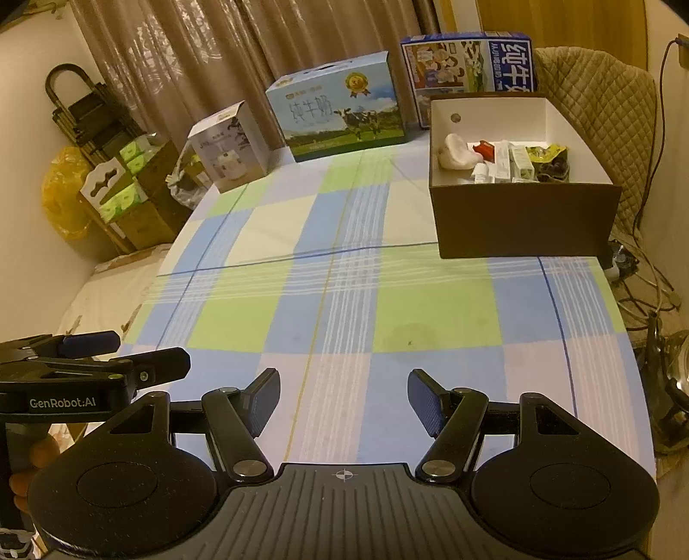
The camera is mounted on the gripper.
**Question:** Which of the point at (122, 259) or the dark snack bag at (549, 161) is the shorter distance from the camera?
**Answer:** The dark snack bag at (549, 161).

**Question:** Which is nearer to us in this shot, the point at (279, 506) or the point at (278, 182)?
**Answer:** The point at (279, 506).

**Question:** depth check: the point at (283, 191) vs the point at (397, 214), which is farther
**Answer:** The point at (283, 191).

**Question:** How far into the scene is the point at (386, 303), counting from the camera (cm)?
**Answer:** 40.4 cm.

**Question:** Give the depth of the point at (88, 153) relative to the camera. (in cm)
**Answer:** 126.9 cm.

**Question:** Could you tell me how far apart the point at (283, 191) and the dark snack bag at (549, 161) really are (cm)?
**Answer:** 53.5 cm.

